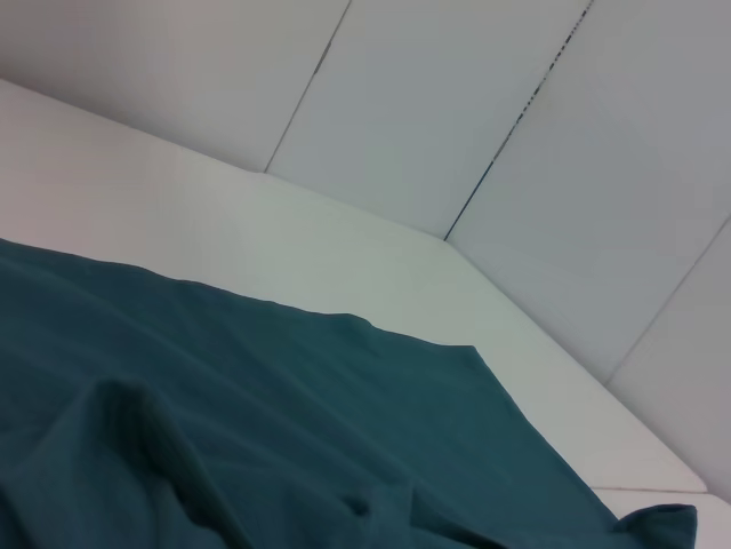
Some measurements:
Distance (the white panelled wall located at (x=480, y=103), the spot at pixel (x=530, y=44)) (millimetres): 112
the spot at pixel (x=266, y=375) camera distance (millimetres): 498
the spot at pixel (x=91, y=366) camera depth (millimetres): 409
